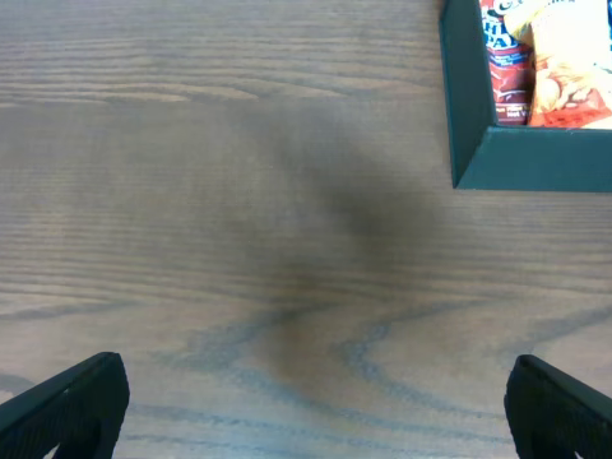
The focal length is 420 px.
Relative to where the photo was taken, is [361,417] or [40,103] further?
[40,103]

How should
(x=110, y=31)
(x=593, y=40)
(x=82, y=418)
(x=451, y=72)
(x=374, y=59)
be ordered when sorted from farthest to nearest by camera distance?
(x=110, y=31) → (x=374, y=59) → (x=451, y=72) → (x=593, y=40) → (x=82, y=418)

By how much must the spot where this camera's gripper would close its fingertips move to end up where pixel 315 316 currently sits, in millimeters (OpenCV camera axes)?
(6, 26, 190)

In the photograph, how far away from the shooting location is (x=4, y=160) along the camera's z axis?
353 millimetres

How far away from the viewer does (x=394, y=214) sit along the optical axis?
0.311 metres

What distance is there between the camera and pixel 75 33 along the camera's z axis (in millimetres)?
407

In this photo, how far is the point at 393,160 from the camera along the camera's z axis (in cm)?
32.9

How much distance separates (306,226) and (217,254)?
0.227 ft

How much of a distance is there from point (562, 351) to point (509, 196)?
0.375ft

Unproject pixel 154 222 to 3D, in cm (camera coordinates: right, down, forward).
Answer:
(-11.6, -0.5, 32.1)

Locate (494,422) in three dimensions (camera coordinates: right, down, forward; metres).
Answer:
(0.117, 0.120, 0.252)

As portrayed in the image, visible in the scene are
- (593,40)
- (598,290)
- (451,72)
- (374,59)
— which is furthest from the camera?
(374,59)

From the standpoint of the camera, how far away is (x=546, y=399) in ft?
0.256

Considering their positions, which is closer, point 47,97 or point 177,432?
point 177,432

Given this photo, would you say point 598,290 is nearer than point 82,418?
No

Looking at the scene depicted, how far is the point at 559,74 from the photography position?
25.1cm

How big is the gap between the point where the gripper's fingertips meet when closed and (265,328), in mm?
194

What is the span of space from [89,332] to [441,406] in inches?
9.55

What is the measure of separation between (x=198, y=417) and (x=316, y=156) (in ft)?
0.681

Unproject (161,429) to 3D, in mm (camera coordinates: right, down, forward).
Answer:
(-92, 127, 264)

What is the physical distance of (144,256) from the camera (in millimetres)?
310

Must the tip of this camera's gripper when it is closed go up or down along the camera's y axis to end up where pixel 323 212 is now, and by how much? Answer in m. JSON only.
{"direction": "up", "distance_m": 0.047}

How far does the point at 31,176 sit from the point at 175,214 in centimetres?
13.3

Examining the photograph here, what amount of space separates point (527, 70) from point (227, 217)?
24.2 cm

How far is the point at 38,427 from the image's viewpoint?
0.069 meters

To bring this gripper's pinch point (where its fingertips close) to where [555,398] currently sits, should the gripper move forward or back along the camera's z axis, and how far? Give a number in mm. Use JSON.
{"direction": "back", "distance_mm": 21}

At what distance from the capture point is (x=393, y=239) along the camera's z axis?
11.93 inches
